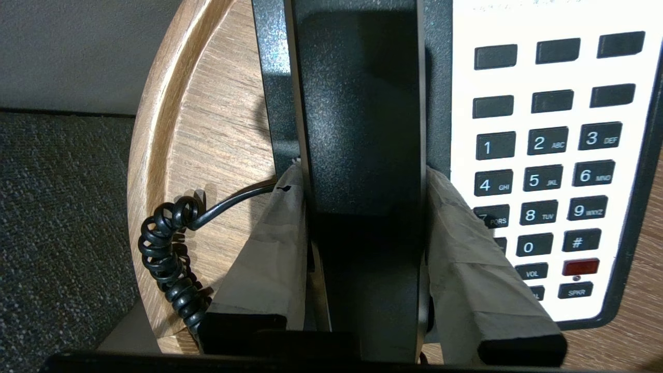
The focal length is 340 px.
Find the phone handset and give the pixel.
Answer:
(362, 113)

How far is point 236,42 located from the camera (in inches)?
6.65

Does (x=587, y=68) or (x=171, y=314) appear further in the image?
(x=171, y=314)

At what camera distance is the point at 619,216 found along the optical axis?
155 millimetres

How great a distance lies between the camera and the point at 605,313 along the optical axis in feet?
0.549

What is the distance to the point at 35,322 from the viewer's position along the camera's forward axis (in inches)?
11.39

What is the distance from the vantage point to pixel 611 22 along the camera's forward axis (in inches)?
5.24

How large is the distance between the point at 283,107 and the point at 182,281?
4.39 inches

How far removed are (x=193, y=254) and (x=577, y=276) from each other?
20.0cm

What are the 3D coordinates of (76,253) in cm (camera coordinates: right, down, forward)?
(-28.2, 6.6, 36.3)

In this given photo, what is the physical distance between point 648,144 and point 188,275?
0.764ft

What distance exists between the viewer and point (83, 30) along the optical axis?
298 mm

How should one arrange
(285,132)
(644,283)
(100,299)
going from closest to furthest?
(285,132), (644,283), (100,299)

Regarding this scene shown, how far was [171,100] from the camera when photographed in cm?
17.3

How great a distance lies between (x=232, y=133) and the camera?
17.8 centimetres

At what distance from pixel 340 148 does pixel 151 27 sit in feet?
1.182

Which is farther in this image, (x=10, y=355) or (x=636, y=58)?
(x=10, y=355)

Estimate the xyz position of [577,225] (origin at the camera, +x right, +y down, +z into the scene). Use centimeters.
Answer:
(11.2, 1.5, 15.6)
